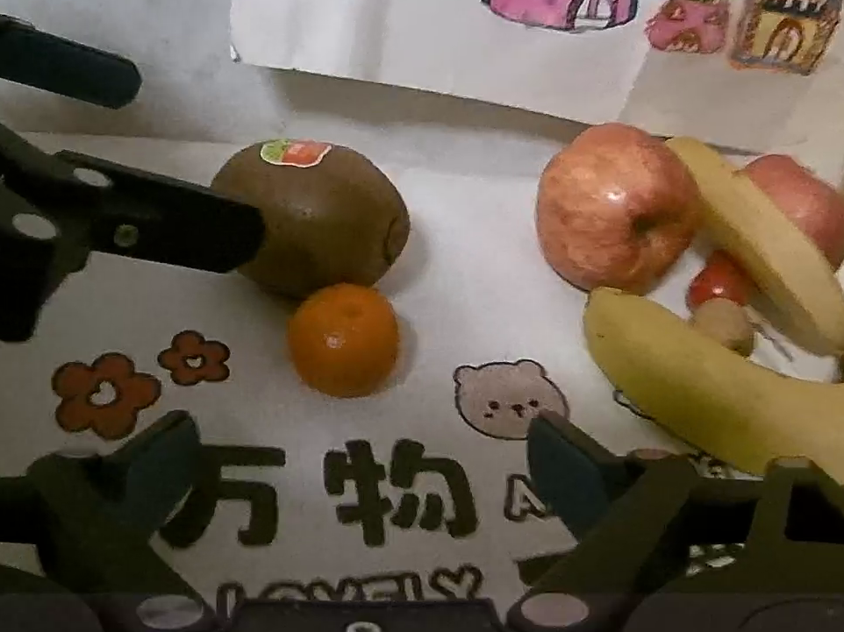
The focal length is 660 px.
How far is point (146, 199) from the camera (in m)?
0.133
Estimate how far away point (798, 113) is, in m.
0.322
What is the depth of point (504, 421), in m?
0.198
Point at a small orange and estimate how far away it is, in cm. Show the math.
Pixel: (344, 338)
Opposite edges: (338, 284), (350, 398)
Apparent span = √((350 - 338)² + (398 - 284)²) = 115 px
True span ≈ 3.3 cm
Depth = focal length × true span / apparent span = 660 × 3.3 / 115 = 18.9 cm
